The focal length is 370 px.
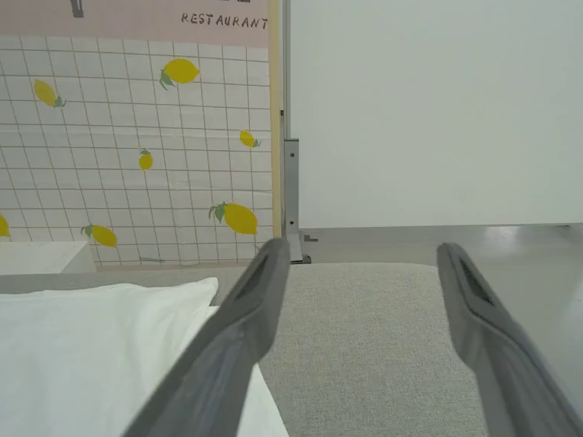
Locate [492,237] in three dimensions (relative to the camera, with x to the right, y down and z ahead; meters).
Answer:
(0.770, 0.076, 1.333)

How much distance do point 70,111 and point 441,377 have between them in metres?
0.92

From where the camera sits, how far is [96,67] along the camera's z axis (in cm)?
84.3

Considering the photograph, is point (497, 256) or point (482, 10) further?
point (497, 256)

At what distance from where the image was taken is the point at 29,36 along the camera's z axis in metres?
0.81

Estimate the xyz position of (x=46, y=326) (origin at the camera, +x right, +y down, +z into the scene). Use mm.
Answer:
(-238, 106, 397)

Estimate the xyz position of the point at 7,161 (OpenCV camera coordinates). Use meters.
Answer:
(-0.643, -0.130, 0.932)

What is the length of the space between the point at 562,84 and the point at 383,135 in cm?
58.7

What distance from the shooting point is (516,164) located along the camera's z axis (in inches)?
44.82

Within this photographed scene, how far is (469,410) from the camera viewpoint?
30.8 centimetres

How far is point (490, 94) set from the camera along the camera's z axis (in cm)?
104.0

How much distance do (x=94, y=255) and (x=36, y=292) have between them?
633 mm

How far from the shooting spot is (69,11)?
2.607 ft

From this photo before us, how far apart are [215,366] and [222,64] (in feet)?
2.82

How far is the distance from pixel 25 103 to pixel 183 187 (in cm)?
36.5

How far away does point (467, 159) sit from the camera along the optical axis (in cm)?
113.0

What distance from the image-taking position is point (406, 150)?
1.11 meters

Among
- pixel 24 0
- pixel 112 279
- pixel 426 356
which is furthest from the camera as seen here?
pixel 24 0

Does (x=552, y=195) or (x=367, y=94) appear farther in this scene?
(x=552, y=195)

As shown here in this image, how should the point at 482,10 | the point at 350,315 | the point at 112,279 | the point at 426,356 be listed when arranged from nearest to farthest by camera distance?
the point at 426,356 < the point at 350,315 < the point at 112,279 < the point at 482,10

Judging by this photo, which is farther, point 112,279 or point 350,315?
point 112,279

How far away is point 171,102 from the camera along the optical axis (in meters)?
0.88

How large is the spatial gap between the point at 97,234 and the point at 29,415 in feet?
2.57
